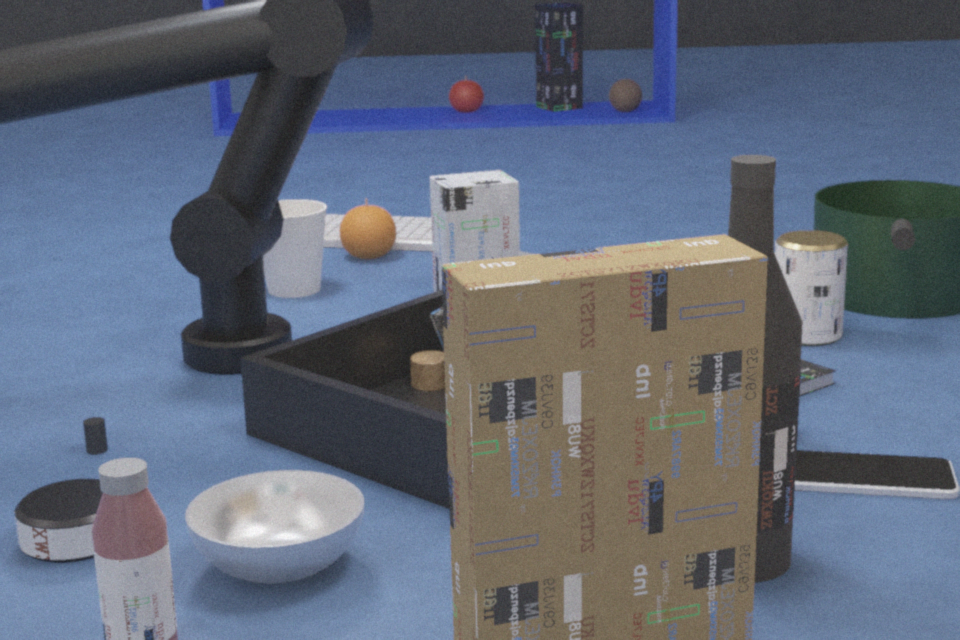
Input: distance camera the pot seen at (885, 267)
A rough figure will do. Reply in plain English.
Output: Around 1.57 m.
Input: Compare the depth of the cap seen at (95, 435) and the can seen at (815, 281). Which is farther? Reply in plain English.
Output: The can, by depth.
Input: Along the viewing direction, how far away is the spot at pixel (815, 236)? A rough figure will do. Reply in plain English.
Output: It's roughly 1.51 m from the lens.
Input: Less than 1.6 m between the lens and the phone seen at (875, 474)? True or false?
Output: true
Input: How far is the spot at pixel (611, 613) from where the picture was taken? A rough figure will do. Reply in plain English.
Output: Close to 0.89 m.
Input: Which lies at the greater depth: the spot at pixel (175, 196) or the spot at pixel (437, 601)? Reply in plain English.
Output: I'd go with the spot at pixel (175, 196).
